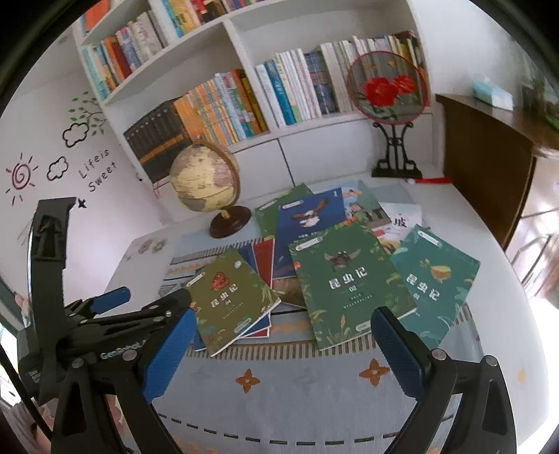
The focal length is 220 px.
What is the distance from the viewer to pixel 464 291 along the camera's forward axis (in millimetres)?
263

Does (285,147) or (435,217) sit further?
(285,147)

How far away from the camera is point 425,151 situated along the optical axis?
1.721 ft

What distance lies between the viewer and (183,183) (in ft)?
1.494

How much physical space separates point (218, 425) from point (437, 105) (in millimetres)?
922

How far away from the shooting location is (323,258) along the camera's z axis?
0.397 metres

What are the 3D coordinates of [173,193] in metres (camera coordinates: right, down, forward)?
(-0.392, -0.193, 0.689)

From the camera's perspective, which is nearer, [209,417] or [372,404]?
[372,404]

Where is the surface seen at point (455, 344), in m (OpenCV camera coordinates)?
(0.260, 0.146, 0.220)

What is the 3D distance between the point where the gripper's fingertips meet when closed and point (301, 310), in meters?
0.252

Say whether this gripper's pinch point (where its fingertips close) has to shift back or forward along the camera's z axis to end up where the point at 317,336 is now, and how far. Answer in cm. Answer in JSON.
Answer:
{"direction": "forward", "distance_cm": 18.6}

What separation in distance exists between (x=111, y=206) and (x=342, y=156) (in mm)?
1891

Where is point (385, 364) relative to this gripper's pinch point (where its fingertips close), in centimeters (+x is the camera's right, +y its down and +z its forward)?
(15.0, 13.4, 12.4)

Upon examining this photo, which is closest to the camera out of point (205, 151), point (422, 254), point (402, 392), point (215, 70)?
point (402, 392)

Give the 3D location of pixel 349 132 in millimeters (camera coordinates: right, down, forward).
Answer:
(192, -325, 527)

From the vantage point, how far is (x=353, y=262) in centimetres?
36.8

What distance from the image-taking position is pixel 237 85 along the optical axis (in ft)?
1.565

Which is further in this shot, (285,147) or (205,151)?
(285,147)

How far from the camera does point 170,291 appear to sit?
51.6cm

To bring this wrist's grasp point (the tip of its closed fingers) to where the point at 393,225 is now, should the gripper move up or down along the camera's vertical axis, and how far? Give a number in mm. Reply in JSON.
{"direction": "up", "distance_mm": 84}

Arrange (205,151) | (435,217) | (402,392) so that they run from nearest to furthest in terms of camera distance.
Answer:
(402,392) < (435,217) < (205,151)

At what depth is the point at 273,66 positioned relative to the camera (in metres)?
0.431

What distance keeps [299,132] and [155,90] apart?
624 millimetres

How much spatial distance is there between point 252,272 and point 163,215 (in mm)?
2088

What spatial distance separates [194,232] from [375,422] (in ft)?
2.314

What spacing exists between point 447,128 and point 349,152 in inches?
13.61

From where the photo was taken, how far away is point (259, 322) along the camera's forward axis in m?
0.358
